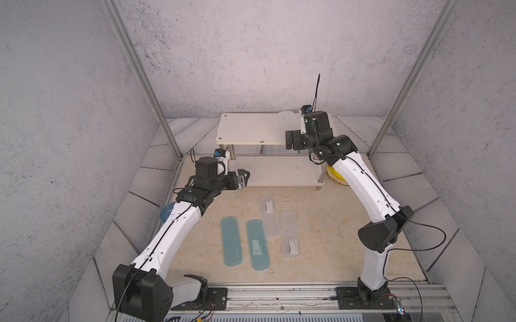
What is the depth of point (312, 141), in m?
0.611
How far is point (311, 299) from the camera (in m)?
0.760
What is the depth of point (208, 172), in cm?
58.9
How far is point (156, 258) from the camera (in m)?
0.421
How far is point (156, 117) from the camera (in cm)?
103.9
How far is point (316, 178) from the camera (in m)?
1.030
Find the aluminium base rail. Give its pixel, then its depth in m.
(305, 298), 0.759 m
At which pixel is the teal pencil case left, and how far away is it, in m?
(233, 253), 0.846 m
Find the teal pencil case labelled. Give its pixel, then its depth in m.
(257, 241), 0.876 m
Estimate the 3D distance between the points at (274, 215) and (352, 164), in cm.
53.5
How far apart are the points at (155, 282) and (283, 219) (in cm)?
63.8
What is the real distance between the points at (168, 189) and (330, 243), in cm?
89.4
